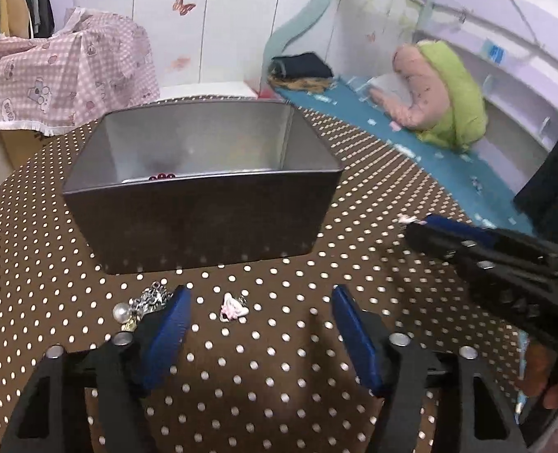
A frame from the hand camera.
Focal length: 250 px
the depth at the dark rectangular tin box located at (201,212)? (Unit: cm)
11.7
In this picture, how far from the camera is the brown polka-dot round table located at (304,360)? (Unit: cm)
12.5
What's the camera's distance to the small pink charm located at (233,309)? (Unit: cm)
13.2
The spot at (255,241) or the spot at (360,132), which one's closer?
spot at (255,241)
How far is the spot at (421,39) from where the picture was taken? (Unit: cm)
131.9
